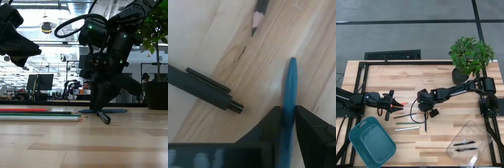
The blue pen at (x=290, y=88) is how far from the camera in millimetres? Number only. 108
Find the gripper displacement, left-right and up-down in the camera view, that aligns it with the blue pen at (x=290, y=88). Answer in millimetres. right 1, up 15
